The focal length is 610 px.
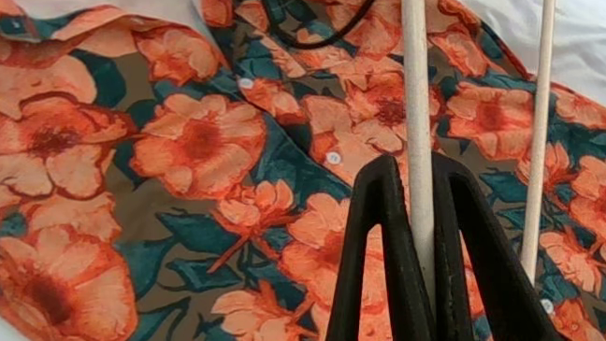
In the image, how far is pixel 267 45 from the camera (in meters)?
0.547

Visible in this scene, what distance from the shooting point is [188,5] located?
0.554 m

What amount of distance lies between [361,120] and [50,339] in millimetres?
293

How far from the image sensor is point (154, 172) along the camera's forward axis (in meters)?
0.461

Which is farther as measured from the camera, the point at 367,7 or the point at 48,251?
the point at 367,7

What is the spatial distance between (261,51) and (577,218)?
0.322 metres

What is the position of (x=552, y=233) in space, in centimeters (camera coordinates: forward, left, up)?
(50.7, -21.9, -5.5)

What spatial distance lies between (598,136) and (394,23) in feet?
0.761

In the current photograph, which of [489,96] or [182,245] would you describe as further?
[489,96]

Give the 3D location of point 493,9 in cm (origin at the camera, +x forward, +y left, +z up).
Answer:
(64.2, -20.7, 17.4)

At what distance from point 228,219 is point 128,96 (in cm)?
13.0

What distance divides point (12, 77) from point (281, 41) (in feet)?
0.718

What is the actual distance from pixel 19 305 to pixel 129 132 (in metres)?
0.150

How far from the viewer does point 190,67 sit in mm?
517

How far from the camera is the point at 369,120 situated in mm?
527

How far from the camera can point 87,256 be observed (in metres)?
0.415

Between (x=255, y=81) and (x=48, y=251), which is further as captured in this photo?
(x=255, y=81)

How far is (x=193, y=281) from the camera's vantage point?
0.421 meters

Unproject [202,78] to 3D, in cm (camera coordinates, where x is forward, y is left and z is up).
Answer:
(51.5, 8.2, 7.6)

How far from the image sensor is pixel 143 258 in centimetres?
42.3

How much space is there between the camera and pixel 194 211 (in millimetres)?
452
